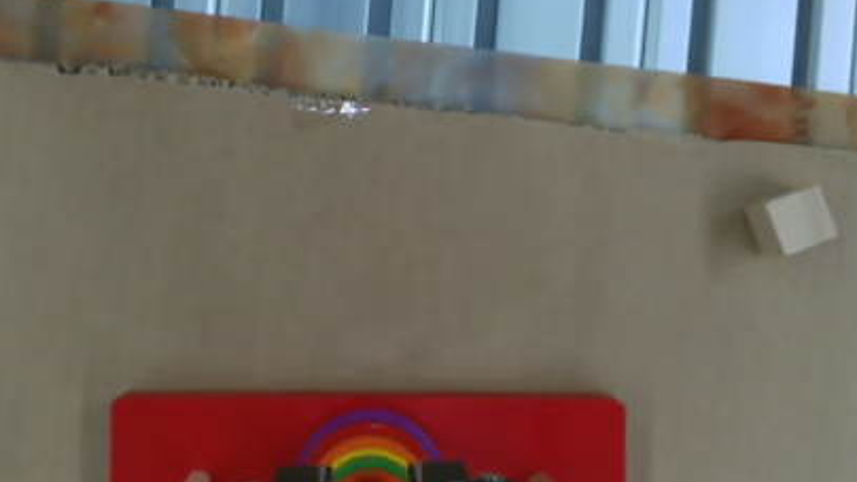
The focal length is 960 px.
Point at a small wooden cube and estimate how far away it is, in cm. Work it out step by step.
Position in the image: (788, 219)
Opposite edges: (782, 196), (801, 251)
Span in the image = sqrt((801 - 782)^2 + (251 - 196)^2) = 58 px
Real span: about 2.0 cm
Distance = focal length * real span / span in the image = 960 * 2.0 / 58 = 33.1 cm
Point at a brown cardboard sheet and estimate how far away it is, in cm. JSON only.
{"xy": [5, 241], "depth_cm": 34.0}
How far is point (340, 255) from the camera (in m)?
0.344
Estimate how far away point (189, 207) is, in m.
0.343
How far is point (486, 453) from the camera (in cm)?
33.4
